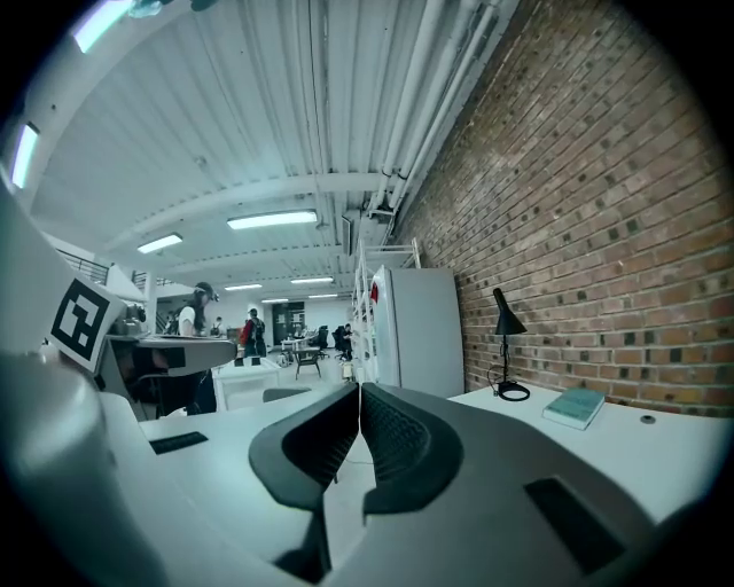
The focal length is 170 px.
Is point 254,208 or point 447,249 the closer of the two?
point 447,249

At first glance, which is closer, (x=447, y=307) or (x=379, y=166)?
(x=447, y=307)

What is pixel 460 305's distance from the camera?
1225 mm

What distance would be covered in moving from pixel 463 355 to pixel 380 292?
31.73 inches

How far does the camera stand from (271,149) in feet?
4.334

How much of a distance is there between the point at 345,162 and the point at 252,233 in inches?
83.23

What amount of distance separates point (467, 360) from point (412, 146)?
1.745 metres

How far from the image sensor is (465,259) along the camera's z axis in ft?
3.713

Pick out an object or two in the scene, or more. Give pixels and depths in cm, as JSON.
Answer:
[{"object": "grey cabinet", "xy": [419, 327], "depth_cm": 109.1}]

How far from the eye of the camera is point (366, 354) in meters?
2.498

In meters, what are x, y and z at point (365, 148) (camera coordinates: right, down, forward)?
(0.015, -1.547, 1.495)

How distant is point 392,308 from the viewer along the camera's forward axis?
42.86 inches

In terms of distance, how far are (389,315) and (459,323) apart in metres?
0.524

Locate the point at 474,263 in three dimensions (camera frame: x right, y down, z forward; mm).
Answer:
(743, -222, 1043)

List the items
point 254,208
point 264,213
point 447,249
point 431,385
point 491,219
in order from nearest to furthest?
point 491,219 < point 431,385 < point 447,249 < point 264,213 < point 254,208

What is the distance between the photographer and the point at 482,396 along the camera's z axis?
25.92 inches

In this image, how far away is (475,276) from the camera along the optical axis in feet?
3.424

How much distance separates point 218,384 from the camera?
1.042 metres
